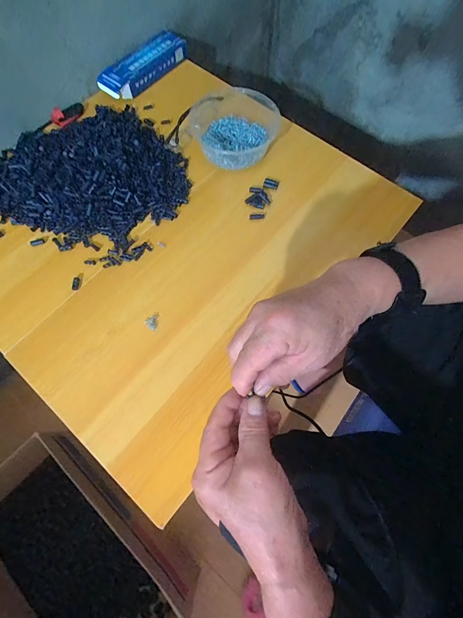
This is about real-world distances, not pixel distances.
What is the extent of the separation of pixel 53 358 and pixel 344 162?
530mm

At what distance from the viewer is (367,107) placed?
75.6 cm

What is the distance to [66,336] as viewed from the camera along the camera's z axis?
40.1 cm

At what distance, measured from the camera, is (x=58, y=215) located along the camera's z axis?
0.452 meters

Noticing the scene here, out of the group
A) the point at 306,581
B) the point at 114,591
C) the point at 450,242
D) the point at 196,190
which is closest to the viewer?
the point at 306,581

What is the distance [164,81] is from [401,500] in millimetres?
756

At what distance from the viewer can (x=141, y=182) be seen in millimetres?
462

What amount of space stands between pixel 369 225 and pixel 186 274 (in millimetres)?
299

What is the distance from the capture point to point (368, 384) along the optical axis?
476mm

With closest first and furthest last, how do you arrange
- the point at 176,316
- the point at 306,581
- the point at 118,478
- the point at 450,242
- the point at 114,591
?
the point at 306,581, the point at 450,242, the point at 118,478, the point at 176,316, the point at 114,591

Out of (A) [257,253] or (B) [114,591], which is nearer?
(A) [257,253]

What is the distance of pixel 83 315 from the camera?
413 mm

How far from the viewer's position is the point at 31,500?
714 millimetres

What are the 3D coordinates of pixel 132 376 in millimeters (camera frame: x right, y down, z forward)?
(-127, 87, 384)

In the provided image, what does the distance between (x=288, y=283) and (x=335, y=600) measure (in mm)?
330

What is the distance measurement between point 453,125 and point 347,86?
0.264 metres

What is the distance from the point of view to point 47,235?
0.451m

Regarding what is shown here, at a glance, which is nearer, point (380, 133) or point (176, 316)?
point (176, 316)

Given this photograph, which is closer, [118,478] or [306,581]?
[306,581]

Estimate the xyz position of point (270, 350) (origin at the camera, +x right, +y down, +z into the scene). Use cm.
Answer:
(3.0, 3.1, 22.8)

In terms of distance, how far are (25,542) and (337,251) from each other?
927 millimetres

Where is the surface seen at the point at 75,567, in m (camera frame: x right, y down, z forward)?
(-0.366, 0.604, 0.699)

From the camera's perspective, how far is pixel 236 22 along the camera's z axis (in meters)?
0.704
